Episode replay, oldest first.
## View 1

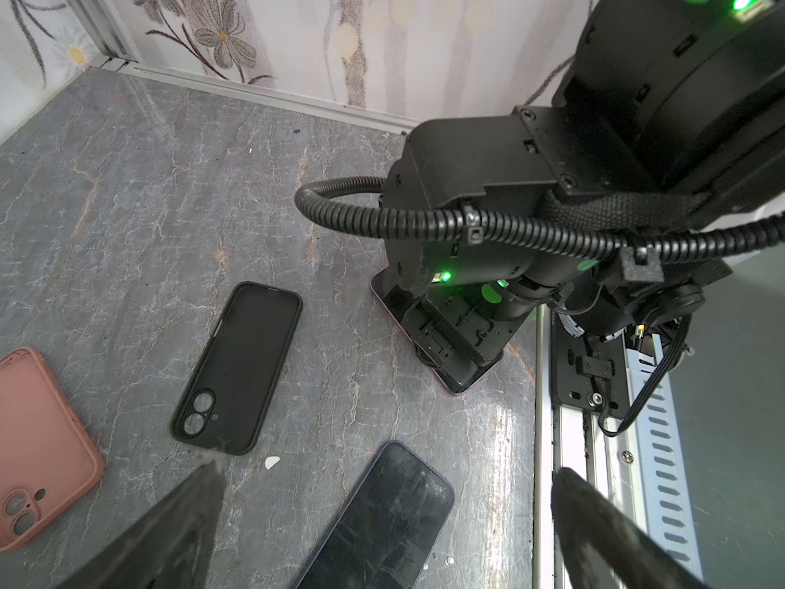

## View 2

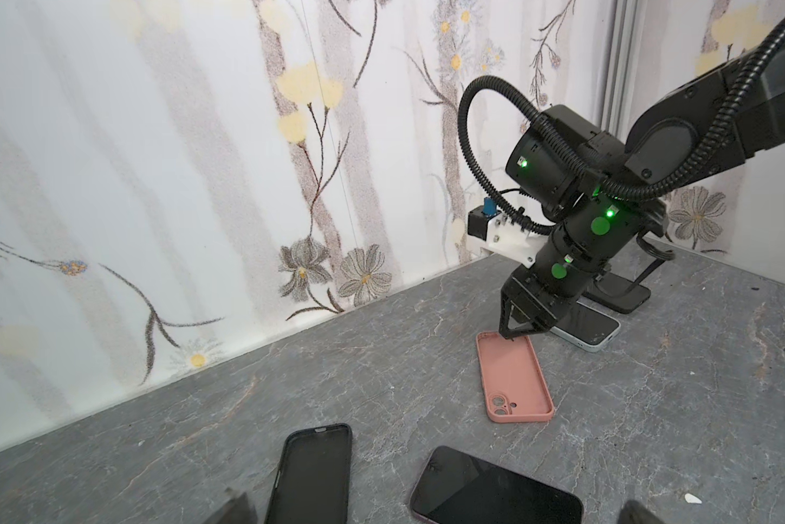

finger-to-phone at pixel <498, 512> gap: 0.267 m
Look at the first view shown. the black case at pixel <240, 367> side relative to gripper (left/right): Left
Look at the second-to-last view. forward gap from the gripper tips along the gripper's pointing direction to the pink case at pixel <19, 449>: 0.131 m
